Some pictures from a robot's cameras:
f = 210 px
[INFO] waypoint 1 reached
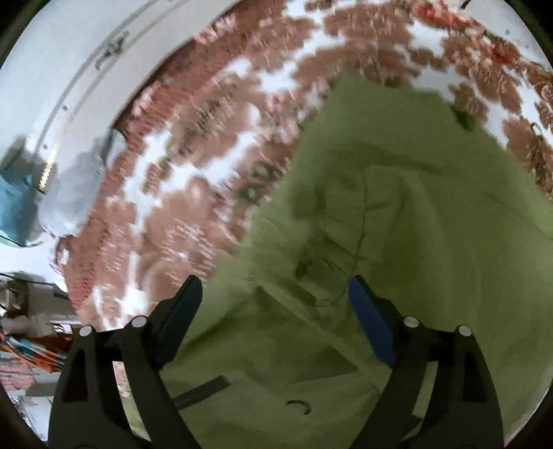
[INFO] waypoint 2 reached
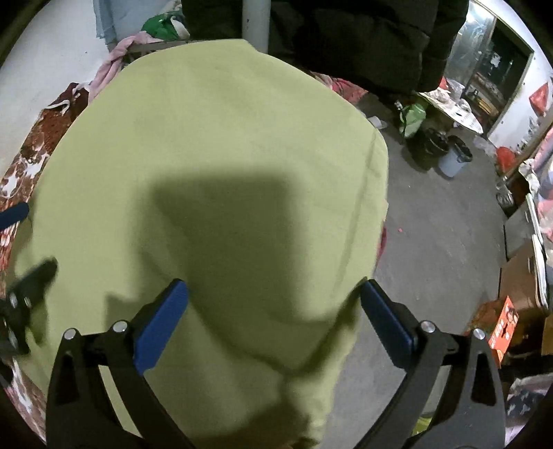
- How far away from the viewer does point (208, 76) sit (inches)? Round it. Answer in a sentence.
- The distance between the lens and point (208, 76) is 5 inches.
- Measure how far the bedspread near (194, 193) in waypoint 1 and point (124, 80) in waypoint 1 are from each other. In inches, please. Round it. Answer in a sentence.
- The distance separating the bedspread near (194, 193) in waypoint 1 and point (124, 80) in waypoint 1 is roughly 21 inches.
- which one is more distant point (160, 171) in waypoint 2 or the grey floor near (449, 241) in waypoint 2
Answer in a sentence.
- Of point (160, 171) in waypoint 2 and the grey floor near (449, 241) in waypoint 2, the one sitting further away is the grey floor near (449, 241) in waypoint 2.
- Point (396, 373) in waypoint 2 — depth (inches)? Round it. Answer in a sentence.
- Point (396, 373) in waypoint 2 is at a depth of 26 inches.
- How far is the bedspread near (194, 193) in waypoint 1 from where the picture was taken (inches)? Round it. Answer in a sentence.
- The bedspread near (194, 193) in waypoint 1 sits 12 inches from the camera.
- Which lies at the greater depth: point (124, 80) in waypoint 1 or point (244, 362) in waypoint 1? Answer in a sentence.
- Between point (124, 80) in waypoint 1 and point (244, 362) in waypoint 1, the greater distance from the camera belongs to point (124, 80) in waypoint 1.
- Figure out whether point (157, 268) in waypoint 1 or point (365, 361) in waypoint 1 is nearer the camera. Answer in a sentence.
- Between point (365, 361) in waypoint 1 and point (157, 268) in waypoint 1, the one closer to the camera is point (365, 361) in waypoint 1.
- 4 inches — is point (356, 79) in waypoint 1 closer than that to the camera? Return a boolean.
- false
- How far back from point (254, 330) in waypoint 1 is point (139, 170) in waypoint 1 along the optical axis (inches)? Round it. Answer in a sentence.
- The depth of point (139, 170) in waypoint 1 exceeds that of point (254, 330) in waypoint 1 by 6 inches.
